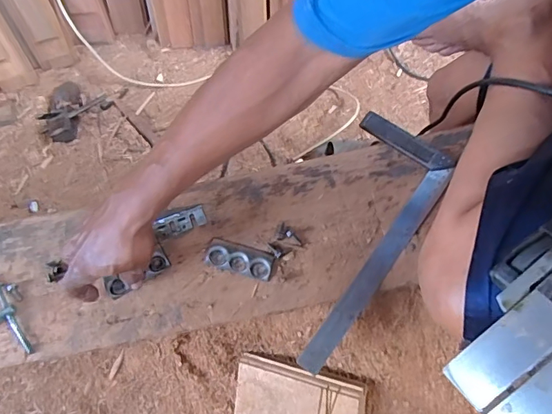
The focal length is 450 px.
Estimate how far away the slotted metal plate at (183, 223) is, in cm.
55.3
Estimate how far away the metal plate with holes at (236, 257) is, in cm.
54.1
